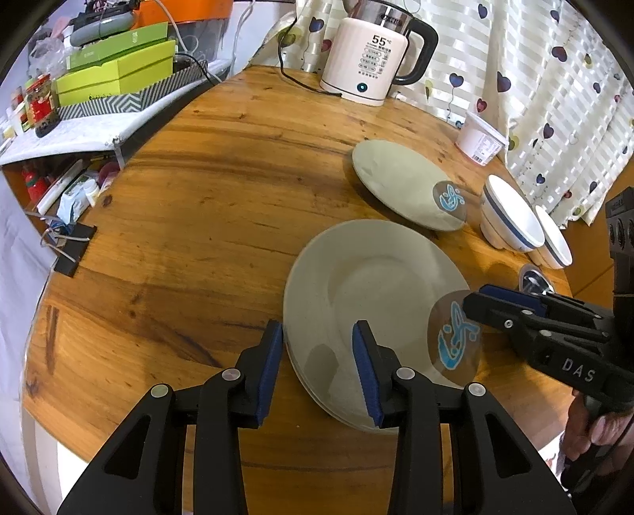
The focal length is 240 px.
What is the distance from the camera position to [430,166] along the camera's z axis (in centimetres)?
27.7

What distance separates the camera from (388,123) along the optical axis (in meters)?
0.367

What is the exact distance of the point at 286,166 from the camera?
0.228 m

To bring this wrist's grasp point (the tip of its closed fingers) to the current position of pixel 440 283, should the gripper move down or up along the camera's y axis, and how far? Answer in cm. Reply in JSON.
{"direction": "up", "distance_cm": 2.2}

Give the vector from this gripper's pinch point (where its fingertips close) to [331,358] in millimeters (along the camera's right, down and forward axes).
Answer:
(8, 9, -21)

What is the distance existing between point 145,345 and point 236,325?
6.2 centimetres

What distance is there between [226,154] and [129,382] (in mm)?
221

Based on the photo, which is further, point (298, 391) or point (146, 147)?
point (146, 147)

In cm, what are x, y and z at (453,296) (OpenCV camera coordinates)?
(9.6, 2.1, 14.8)

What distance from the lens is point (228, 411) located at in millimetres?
57

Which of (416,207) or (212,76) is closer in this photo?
(416,207)

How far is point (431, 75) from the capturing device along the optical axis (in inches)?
18.03

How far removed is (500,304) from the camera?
0.117 m

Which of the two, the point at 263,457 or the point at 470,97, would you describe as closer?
the point at 263,457

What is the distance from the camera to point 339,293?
0.432 ft

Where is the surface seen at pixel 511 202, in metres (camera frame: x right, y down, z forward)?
(0.272, -0.087, 0.248)

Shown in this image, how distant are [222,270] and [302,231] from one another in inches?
2.70

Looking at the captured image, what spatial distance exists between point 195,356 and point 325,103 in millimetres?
413

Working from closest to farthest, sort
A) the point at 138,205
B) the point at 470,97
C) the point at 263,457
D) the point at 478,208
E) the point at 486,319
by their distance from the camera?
the point at 263,457 → the point at 486,319 → the point at 138,205 → the point at 478,208 → the point at 470,97

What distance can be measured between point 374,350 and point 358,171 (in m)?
0.184

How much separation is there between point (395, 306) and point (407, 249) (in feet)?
0.138

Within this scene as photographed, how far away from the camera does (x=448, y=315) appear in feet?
0.469

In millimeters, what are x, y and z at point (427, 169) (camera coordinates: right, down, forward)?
(146, -124, 274)

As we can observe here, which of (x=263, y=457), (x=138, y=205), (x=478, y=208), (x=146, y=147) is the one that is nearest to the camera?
(x=263, y=457)

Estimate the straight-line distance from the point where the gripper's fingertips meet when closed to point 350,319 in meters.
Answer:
0.021

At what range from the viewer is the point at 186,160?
20.5 cm

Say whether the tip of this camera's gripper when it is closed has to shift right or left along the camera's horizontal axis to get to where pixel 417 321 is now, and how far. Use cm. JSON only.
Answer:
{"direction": "right", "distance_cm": 6.4}
